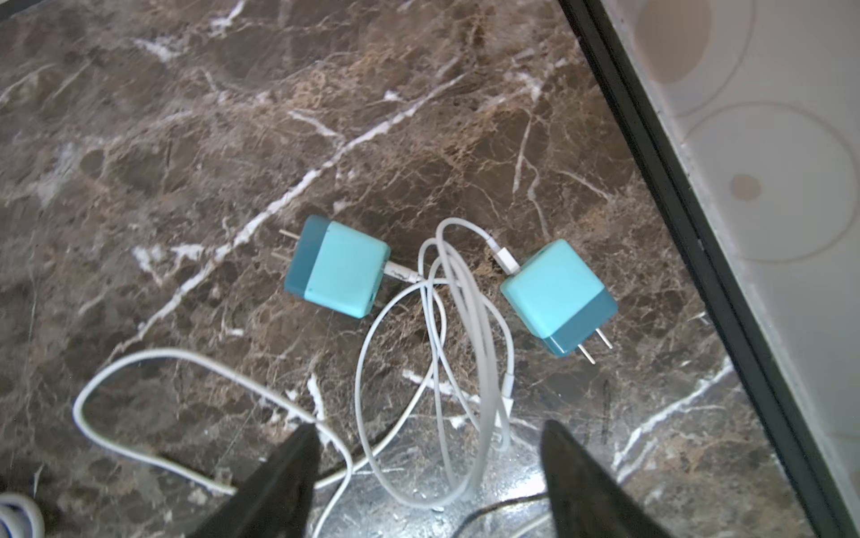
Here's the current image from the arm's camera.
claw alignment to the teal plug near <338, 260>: Left: 48 mm / up: 20 mm
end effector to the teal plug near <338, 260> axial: 80 mm
